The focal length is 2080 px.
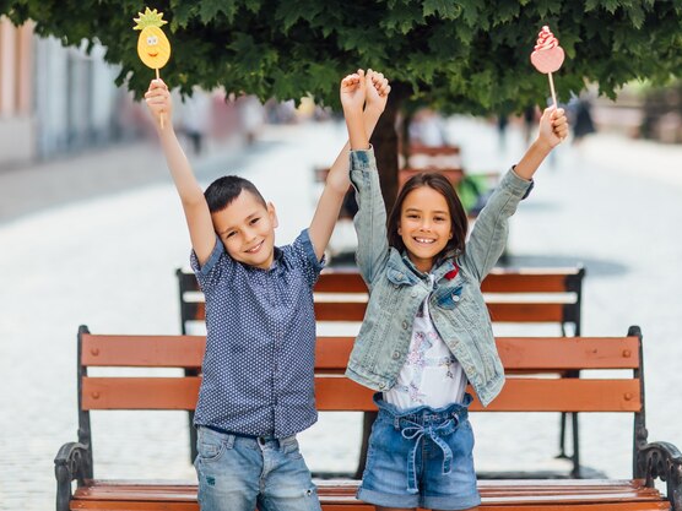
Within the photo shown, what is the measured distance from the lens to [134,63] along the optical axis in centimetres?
757

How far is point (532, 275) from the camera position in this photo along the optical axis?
9.18 metres

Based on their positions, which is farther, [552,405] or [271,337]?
[552,405]

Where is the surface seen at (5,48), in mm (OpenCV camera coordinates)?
(-7637, -4719, 47258)

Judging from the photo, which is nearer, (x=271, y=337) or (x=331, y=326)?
(x=271, y=337)

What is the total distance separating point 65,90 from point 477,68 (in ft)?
162

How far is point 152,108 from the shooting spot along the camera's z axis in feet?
18.1

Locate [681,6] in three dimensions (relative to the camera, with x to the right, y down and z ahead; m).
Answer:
(1.07, -0.78, 6.55)

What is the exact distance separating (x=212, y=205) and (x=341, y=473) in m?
3.54

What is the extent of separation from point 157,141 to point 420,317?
5787 centimetres

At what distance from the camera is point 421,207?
575 cm

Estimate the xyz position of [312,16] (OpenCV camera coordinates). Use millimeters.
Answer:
(-93, -776, 6737)

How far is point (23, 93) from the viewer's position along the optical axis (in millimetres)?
49505

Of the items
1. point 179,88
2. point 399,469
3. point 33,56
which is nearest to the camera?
point 399,469

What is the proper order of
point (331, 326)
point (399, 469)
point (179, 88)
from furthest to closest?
point (331, 326)
point (179, 88)
point (399, 469)

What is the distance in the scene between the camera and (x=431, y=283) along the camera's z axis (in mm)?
5704

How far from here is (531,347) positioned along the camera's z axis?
6.89 metres

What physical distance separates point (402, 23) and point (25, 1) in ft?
5.31

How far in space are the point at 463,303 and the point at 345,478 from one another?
3321mm

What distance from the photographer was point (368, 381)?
18.6ft

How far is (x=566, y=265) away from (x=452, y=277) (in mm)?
15100

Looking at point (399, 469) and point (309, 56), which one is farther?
point (309, 56)

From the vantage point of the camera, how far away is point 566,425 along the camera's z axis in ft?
33.1
